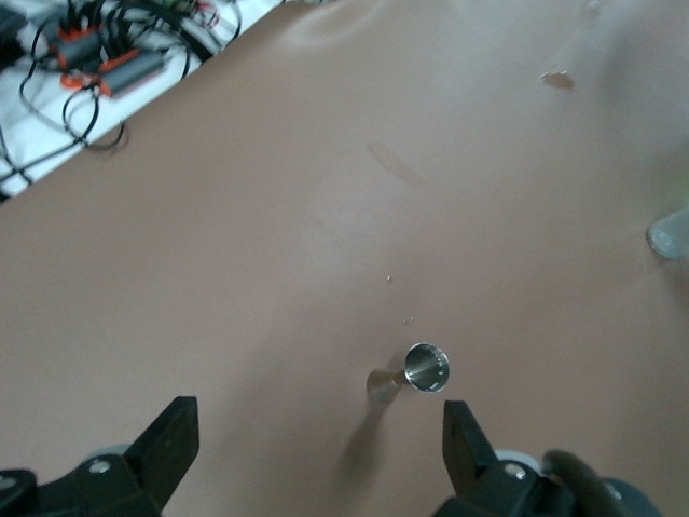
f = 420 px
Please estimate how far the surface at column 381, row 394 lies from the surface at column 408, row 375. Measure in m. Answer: 0.081 meters
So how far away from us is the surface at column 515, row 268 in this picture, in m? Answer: 0.639 meters
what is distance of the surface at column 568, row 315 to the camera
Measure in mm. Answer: 630 millimeters
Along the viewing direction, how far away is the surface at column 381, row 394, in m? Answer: 0.496 meters
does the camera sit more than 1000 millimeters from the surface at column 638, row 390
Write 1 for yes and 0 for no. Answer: 0
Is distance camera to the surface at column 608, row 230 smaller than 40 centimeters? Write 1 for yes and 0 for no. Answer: 0
